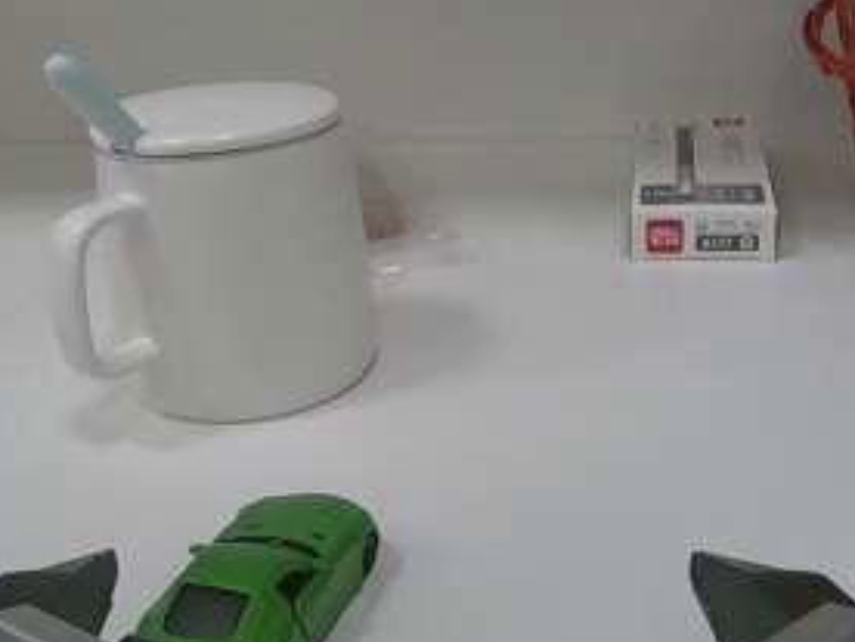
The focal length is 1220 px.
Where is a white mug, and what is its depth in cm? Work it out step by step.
Pixel: (233, 252)
Endpoints: (54, 242), (364, 230)
Apparent span = √((364 − 54)² + (242 − 230)²) = 310 px
Real span ≈ 10.3 cm
Depth = focal length × real span / apparent span = 1220 × 10.3 / 310 = 40.5 cm
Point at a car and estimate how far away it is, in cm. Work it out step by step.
Pixel: (258, 587)
Endpoints: (202, 544), (326, 637)
Apparent span = √((326 − 202)² + (637 − 544)²) = 155 px
Real span ≈ 3.7 cm
Depth = focal length × real span / apparent span = 1220 × 3.7 / 155 = 29.1 cm
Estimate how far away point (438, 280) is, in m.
0.507
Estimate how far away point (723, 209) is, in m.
0.489
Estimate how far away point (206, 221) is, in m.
0.378
